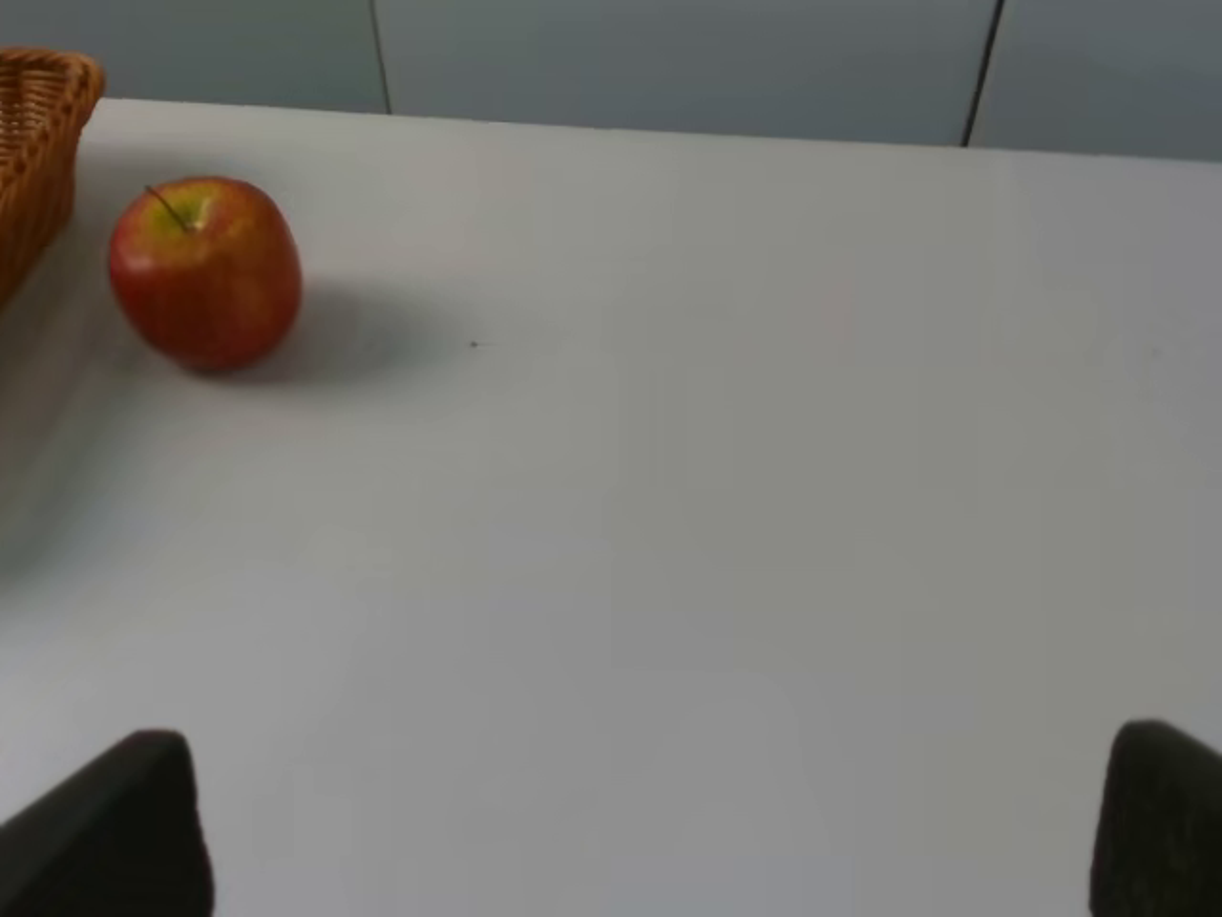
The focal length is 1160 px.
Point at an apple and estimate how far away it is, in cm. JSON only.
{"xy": [205, 268], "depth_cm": 48.6}
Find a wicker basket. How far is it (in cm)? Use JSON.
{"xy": [48, 90], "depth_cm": 58.6}
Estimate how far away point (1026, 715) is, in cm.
41.5
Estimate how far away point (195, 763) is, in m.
0.40
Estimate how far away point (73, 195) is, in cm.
59.5
